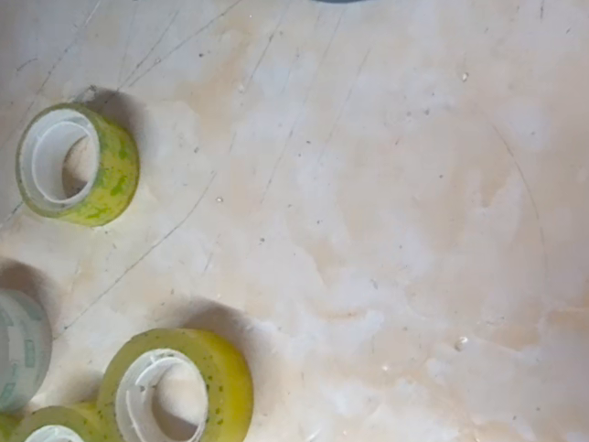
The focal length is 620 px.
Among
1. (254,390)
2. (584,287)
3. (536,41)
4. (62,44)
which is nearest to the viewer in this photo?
(584,287)

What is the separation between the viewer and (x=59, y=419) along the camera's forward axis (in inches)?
8.95

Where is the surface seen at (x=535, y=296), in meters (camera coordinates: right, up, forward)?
(0.076, -0.022, 0.181)

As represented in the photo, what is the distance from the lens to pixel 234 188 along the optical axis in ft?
0.771

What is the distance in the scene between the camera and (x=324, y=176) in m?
0.220

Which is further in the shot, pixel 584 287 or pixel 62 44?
pixel 62 44

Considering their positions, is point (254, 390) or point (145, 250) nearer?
point (254, 390)

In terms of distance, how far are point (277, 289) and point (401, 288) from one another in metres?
0.045

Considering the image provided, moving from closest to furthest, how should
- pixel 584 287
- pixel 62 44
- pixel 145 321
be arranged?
pixel 584 287
pixel 145 321
pixel 62 44

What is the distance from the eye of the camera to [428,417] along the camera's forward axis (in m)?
0.189

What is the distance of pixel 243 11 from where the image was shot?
0.246 metres

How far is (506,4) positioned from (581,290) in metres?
0.092

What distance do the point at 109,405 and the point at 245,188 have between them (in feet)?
0.276

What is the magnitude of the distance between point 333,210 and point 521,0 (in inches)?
3.54

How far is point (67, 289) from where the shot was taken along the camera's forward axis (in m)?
0.259

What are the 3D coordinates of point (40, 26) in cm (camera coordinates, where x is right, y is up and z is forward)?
(-10.1, 7.3, 28.8)

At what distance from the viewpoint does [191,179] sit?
24.3 centimetres

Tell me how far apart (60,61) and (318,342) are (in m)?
0.157

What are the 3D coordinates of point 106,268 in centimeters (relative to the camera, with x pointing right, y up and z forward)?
(-6.9, -1.9, 25.3)

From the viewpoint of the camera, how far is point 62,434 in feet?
0.753

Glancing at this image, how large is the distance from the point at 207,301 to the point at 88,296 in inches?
2.07

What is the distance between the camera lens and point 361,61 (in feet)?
0.727

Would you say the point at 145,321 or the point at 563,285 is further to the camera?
the point at 145,321
